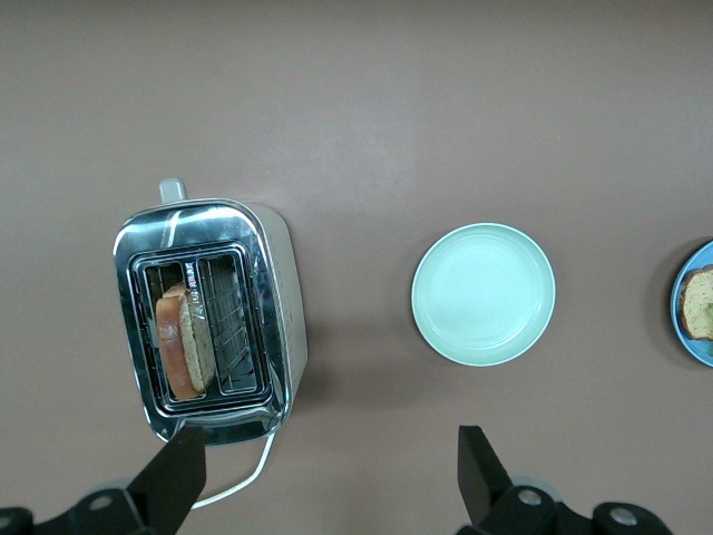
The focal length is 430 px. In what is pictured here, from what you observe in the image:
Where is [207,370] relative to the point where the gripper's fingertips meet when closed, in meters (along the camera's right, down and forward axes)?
(-0.139, 0.034, 0.258)

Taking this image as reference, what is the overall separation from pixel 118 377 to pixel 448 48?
0.644m

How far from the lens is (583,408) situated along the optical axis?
631 millimetres

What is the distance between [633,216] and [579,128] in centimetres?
14.5

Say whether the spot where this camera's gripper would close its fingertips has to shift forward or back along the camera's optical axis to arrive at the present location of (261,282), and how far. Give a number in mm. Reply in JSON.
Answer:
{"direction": "forward", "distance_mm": 255}

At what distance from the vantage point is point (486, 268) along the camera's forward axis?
1.963ft

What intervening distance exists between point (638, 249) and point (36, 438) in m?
0.905

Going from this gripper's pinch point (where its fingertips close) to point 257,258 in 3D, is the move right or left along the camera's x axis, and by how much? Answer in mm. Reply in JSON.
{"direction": "left", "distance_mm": 88}

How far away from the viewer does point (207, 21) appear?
560mm

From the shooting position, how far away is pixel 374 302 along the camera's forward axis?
0.607 metres

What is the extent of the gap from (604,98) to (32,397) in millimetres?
902

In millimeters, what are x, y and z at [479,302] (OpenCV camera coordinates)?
(167, 42, 605)

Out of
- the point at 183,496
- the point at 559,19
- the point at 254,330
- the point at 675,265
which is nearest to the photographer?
the point at 183,496

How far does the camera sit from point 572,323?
2.022ft

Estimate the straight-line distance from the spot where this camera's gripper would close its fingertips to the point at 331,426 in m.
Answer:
0.491

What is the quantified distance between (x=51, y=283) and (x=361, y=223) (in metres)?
0.438

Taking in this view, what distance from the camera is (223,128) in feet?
1.890

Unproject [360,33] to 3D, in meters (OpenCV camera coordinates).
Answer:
(0.000, -0.314, 0.565)

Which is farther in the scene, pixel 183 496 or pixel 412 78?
pixel 412 78

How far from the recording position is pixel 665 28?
573mm

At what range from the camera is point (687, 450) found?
25.26 inches

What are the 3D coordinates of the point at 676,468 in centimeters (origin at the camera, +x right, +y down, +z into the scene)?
(47.6, 29.5, 64.4)

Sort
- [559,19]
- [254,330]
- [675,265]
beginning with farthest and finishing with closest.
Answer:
[675,265] → [559,19] → [254,330]

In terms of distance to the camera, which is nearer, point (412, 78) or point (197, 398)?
point (197, 398)

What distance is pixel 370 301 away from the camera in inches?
23.89

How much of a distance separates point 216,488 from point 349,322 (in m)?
0.319

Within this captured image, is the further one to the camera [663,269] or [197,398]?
[663,269]
